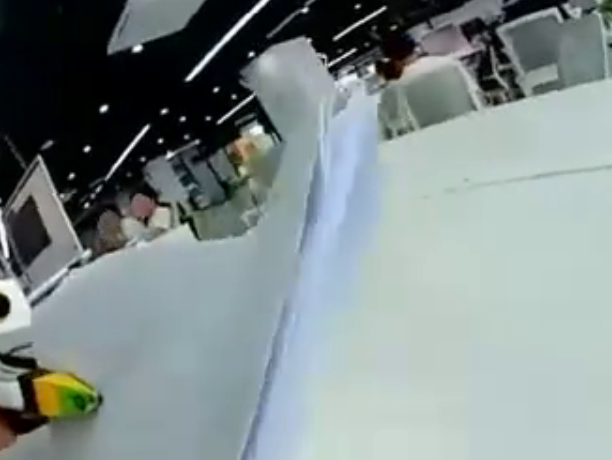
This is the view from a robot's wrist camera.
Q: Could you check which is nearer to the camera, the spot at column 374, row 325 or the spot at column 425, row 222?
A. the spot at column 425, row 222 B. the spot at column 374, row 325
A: B
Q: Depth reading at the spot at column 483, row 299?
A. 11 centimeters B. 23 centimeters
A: B
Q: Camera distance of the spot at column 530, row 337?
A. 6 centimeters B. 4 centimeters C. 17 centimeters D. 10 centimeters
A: C
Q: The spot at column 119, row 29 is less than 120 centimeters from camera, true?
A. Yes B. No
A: B
